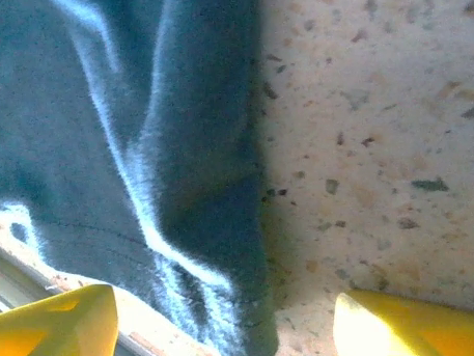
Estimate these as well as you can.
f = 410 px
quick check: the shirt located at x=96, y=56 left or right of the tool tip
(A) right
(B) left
B
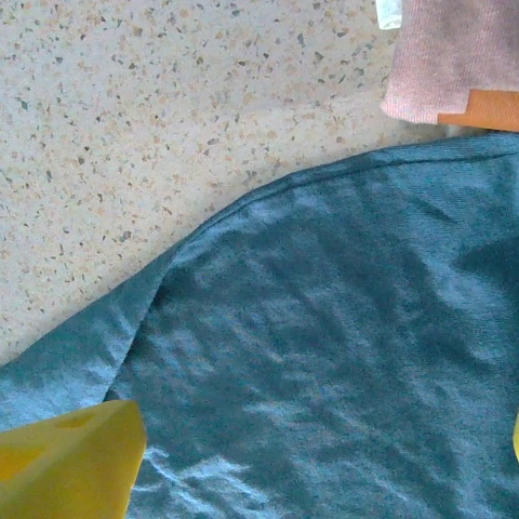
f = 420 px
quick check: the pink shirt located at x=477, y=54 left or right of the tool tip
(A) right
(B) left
A
